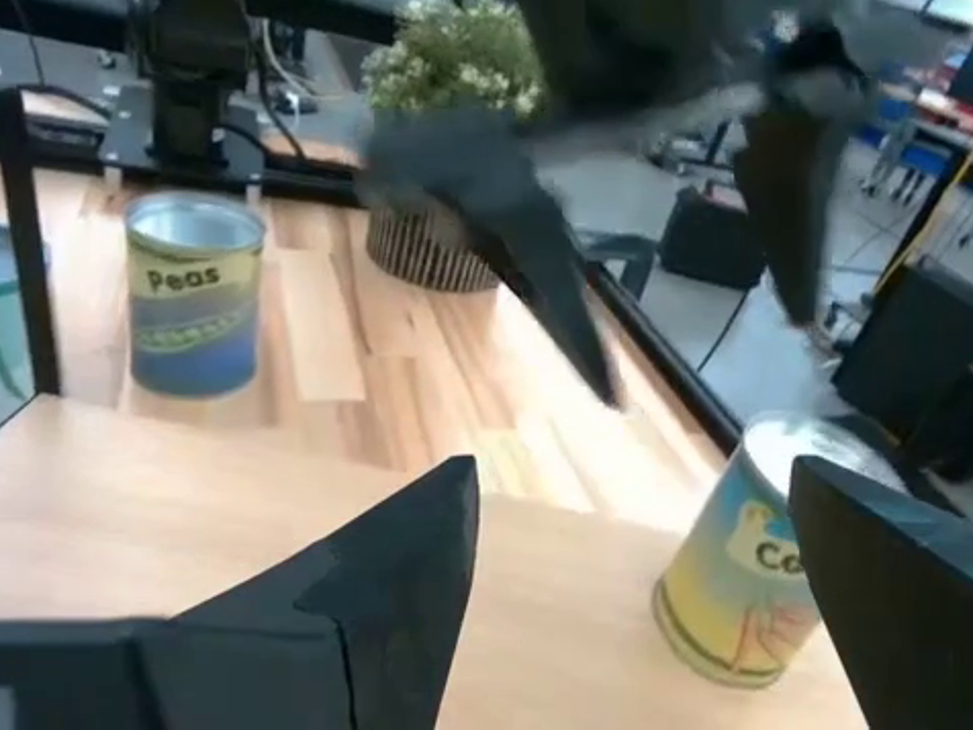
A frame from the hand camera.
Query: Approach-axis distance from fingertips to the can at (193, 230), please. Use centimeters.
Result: 26.6 centimeters.
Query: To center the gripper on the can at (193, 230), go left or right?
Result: Left.
